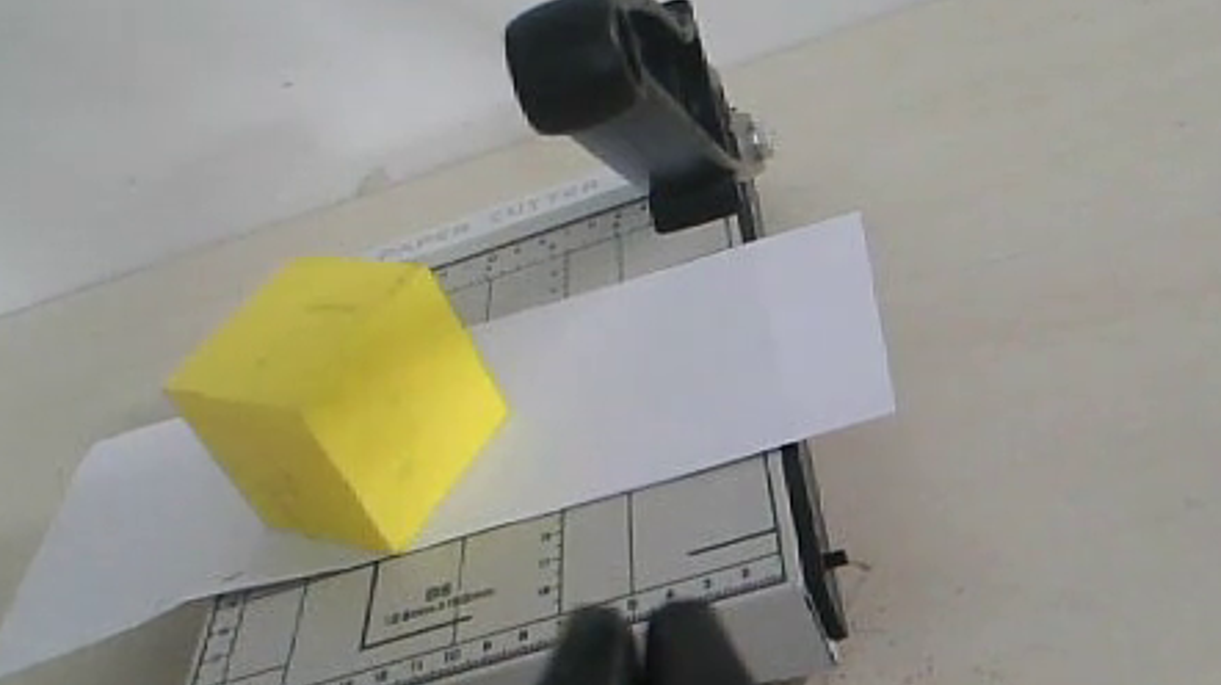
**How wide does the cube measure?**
8.6 centimetres

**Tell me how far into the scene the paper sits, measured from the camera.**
40.7 centimetres

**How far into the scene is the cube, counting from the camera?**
36.4 centimetres

